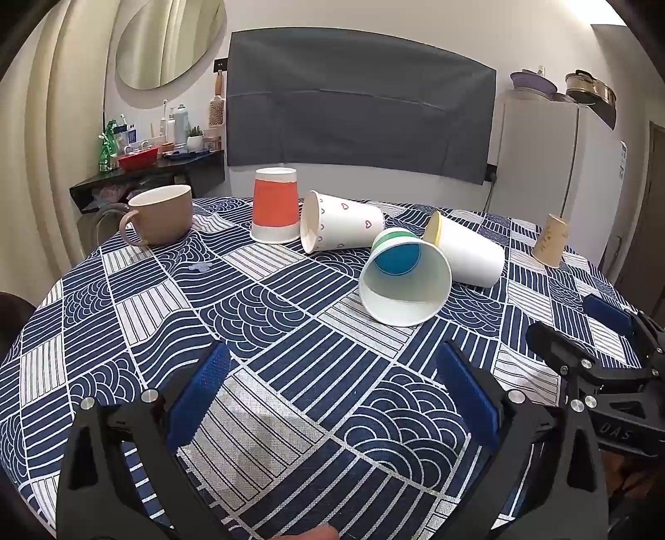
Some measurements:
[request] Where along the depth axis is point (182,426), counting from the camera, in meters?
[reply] About 0.058 m.
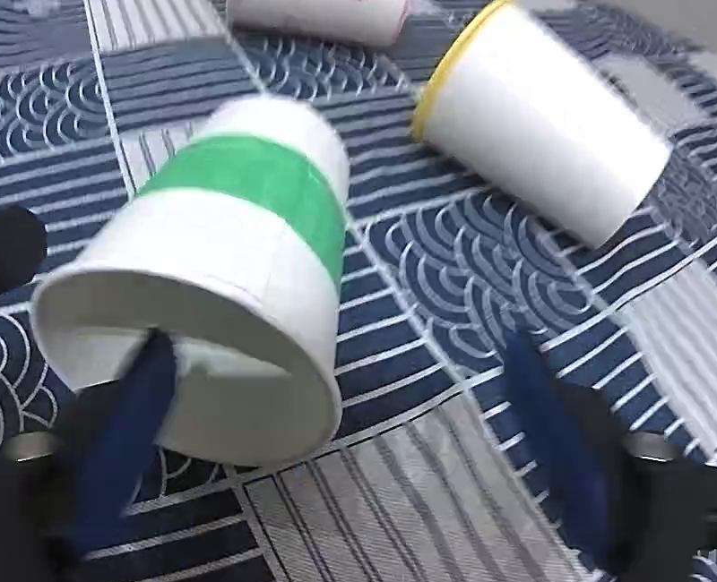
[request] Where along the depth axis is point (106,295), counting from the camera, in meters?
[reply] About 0.102 m.
